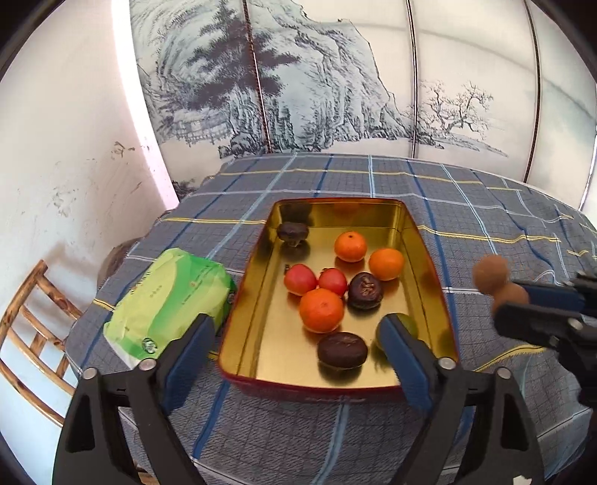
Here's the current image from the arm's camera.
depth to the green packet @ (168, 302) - 7.0 inches
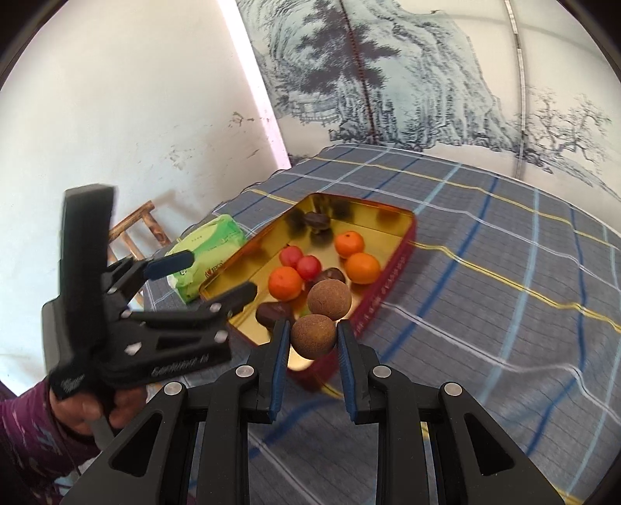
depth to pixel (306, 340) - 4.3 inches
